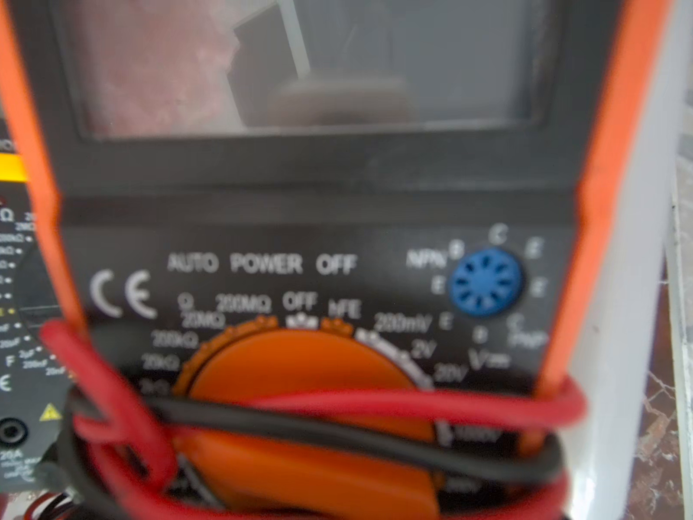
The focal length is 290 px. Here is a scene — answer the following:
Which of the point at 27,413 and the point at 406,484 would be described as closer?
the point at 406,484

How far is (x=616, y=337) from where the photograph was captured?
0.090 meters

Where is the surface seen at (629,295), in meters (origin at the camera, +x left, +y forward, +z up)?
(-0.075, 0.088, -0.009)

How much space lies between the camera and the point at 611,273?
8.7 cm

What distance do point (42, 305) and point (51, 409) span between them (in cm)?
3.4

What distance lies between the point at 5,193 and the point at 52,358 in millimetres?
51

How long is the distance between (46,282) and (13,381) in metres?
0.033

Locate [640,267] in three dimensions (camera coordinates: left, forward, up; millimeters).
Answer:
(-77, 87, -2)

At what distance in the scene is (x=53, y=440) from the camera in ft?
0.295

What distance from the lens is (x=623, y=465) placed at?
3.83 inches

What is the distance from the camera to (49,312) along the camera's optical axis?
0.280ft

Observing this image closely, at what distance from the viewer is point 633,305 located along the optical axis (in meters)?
0.089

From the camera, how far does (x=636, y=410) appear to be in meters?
0.094

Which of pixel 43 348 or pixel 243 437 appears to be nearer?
pixel 243 437

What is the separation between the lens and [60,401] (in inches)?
3.52

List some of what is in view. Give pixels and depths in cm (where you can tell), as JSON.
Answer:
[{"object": "basket wall", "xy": [626, 314], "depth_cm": 8.9}, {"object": "orange multimeter", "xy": [311, 202]}]
